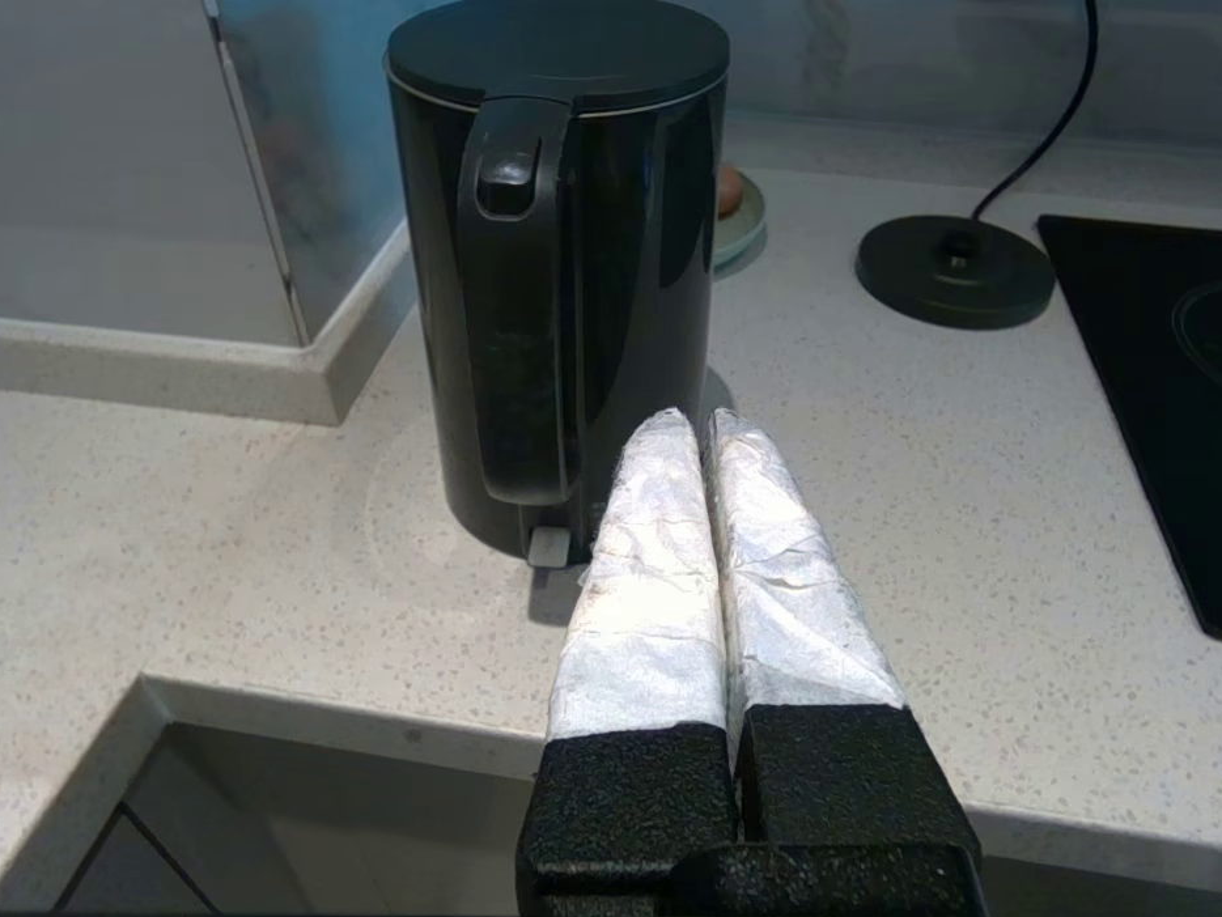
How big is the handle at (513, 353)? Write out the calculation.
True span: about 13.7 cm
Opposite edges: (513, 97), (513, 502)
Apparent span = 502 - 97 = 405 px
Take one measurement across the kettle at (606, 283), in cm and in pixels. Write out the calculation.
True span: about 11.8 cm
Opposite edges: (418, 283), (709, 283)
Apparent span = 709 - 418 = 291 px
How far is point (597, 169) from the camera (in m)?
0.286
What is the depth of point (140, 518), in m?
0.445
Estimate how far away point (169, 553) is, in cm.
42.9
